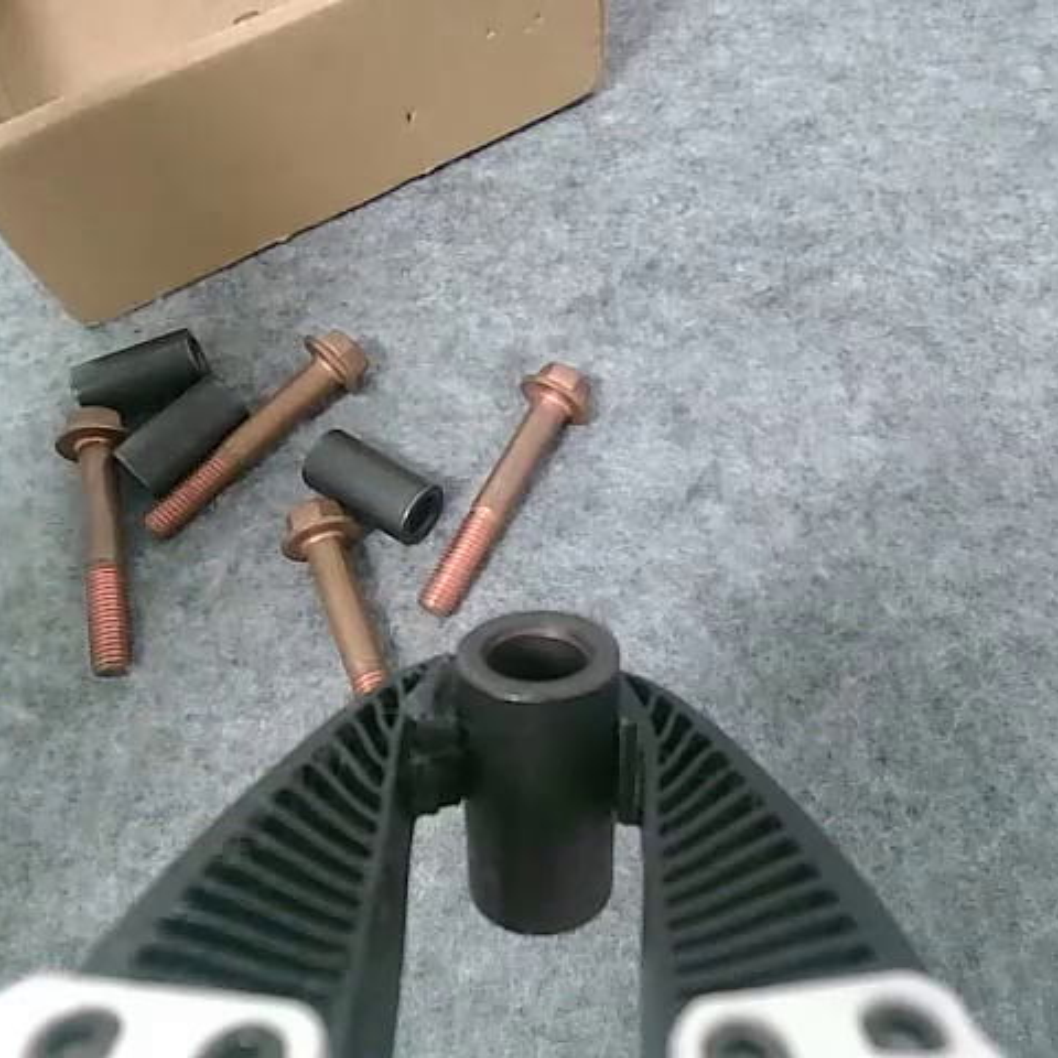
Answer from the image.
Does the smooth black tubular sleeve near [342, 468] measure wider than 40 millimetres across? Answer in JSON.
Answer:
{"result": false}
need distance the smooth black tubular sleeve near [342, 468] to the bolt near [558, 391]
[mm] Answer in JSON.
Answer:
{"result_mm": 61}
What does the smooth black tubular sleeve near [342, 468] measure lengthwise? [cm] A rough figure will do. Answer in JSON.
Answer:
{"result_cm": 4}
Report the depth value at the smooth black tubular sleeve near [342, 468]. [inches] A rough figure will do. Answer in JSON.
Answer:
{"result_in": 10}
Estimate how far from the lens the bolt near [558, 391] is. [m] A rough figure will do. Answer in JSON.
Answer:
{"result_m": 0.27}
